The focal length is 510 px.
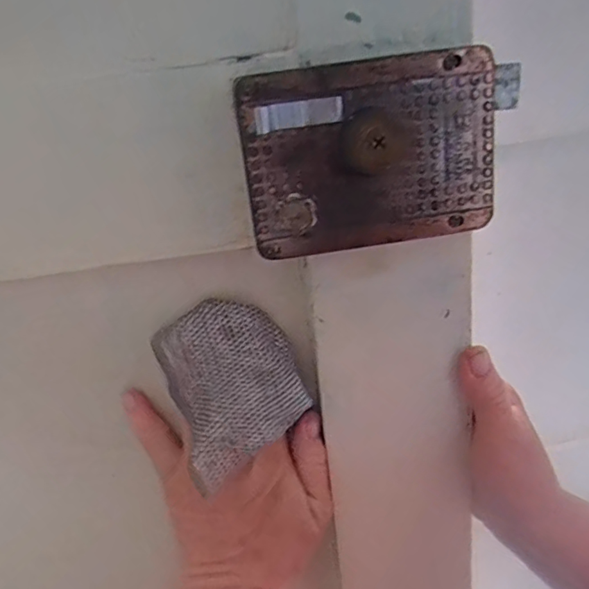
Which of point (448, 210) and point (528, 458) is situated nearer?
point (448, 210)

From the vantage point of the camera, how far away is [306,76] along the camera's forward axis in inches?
8.67

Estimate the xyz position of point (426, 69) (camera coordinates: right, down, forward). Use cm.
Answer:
(5.8, -10.0, 22.6)

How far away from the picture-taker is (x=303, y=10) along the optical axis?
0.237m

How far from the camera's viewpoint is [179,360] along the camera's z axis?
28.3 cm

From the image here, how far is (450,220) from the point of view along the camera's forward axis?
249 mm

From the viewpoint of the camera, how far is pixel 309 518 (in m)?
0.302

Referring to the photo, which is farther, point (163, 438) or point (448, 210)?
point (163, 438)

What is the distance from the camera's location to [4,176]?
0.852 ft

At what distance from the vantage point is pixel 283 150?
23.1 cm

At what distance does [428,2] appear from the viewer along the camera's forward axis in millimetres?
241

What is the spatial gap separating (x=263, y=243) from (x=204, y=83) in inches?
3.21

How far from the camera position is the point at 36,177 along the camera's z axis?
0.260 m

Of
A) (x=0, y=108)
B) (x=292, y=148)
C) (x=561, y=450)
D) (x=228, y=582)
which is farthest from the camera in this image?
(x=561, y=450)

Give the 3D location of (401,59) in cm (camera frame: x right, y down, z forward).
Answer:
(4.7, -10.3, 22.4)

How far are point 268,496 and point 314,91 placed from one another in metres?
0.217

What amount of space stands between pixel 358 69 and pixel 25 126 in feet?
0.546

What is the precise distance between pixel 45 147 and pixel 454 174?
0.668ft

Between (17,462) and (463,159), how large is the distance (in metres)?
0.318

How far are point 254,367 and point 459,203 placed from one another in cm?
13.7

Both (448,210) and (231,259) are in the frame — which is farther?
(231,259)

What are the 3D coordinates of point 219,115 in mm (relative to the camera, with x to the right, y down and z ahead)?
(-36, -86, 246)

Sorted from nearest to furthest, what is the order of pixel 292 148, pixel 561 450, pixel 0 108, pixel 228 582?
pixel 292 148 → pixel 0 108 → pixel 228 582 → pixel 561 450
